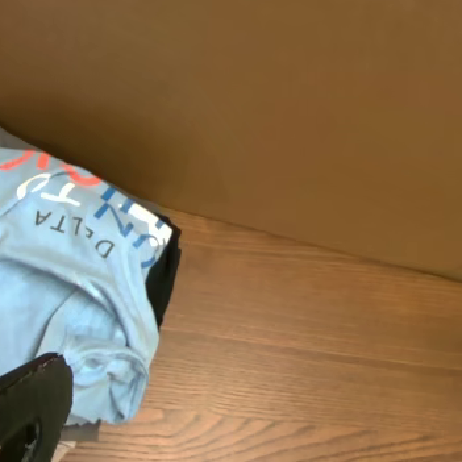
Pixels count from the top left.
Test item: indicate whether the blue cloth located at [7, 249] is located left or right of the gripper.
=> Left
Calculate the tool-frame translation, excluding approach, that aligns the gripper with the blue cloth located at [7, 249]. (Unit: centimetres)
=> Left by 19.7 cm, down by 8.0 cm
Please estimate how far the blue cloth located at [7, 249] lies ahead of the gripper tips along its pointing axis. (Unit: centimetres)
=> 20.0 cm
